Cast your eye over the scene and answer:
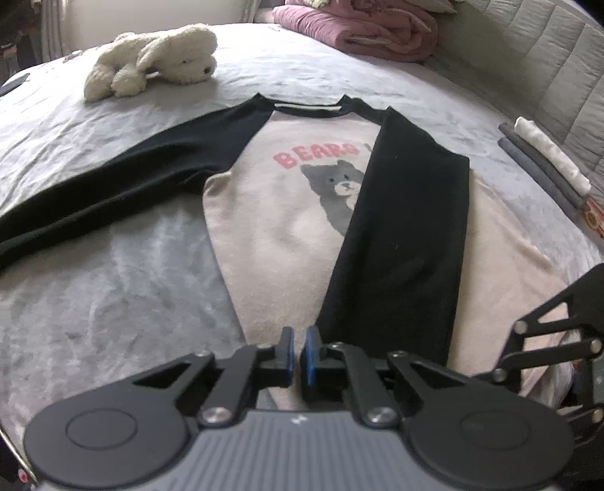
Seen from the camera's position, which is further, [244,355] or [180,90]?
[180,90]

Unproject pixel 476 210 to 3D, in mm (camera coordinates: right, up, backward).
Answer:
(226, 71, -301)

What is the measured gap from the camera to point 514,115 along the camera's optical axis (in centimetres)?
68.0

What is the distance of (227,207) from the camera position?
0.749ft

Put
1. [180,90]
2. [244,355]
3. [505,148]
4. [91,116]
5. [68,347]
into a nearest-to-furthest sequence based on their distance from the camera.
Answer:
[244,355]
[68,347]
[91,116]
[180,90]
[505,148]

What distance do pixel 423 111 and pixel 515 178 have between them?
0.787ft

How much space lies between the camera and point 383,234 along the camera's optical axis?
0.771 feet

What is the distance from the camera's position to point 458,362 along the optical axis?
17.9cm

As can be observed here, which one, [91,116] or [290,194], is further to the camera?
[91,116]

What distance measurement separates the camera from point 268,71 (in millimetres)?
494

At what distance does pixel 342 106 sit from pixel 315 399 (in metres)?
0.425

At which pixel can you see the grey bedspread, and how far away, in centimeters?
[113, 295], 17.2 centimeters

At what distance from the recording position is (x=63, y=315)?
0.502ft

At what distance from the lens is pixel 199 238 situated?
8.31 inches

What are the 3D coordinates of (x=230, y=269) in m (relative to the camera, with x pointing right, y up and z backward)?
(-0.047, -0.002, -0.195)

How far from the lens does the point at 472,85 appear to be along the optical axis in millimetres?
783

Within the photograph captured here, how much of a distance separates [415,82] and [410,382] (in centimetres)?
87.8

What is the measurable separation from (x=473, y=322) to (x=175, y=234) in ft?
0.842
